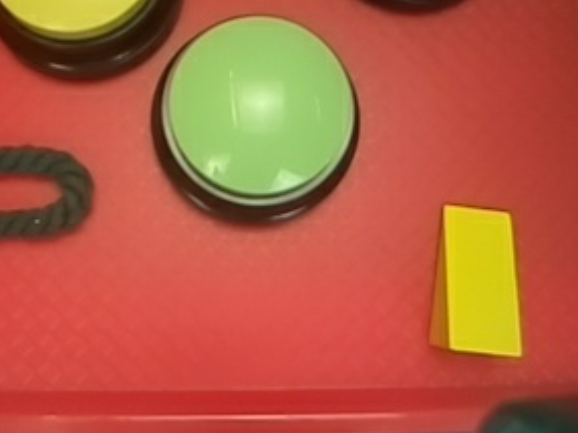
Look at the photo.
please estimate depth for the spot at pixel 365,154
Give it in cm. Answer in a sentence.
The spot at pixel 365,154 sits 30 cm from the camera.
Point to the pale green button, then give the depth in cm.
258,109, 26 cm
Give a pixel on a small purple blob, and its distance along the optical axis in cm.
This image doesn't seem to have a small purple blob in it.
